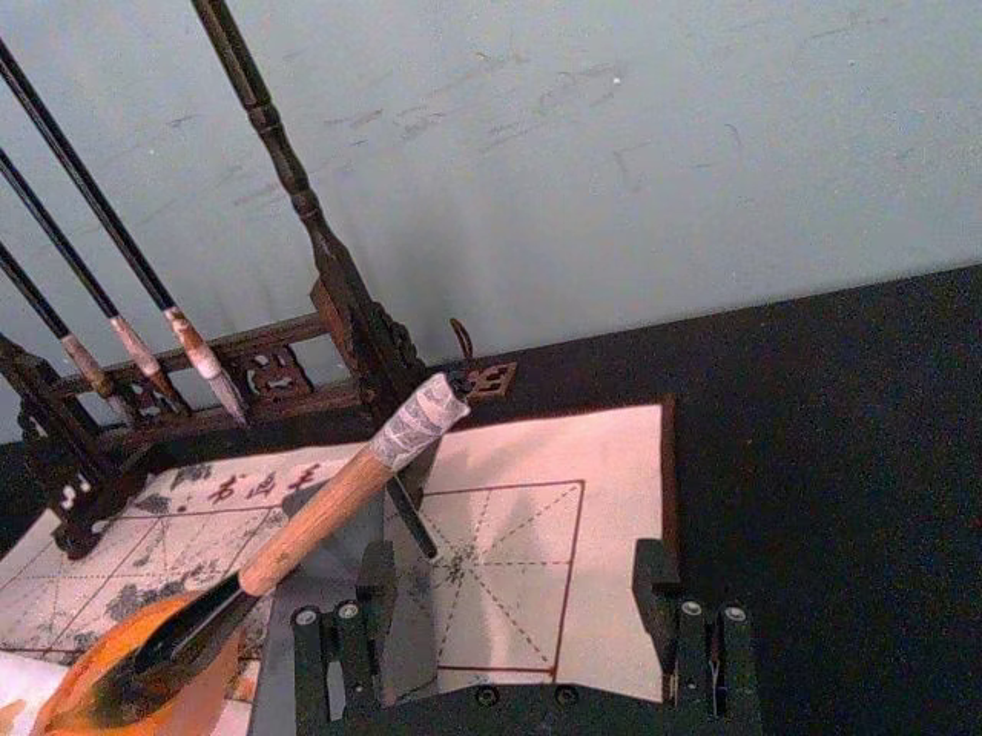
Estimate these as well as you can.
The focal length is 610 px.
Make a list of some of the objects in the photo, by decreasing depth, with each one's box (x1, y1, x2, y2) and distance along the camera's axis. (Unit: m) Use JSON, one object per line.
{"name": "dark wooden brush stand", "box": [0, 0, 514, 558], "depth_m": 0.417}
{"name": "orange bowl", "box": [31, 593, 239, 736], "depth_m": 0.251}
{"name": "wooden handle brush", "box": [35, 374, 470, 733], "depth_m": 0.241}

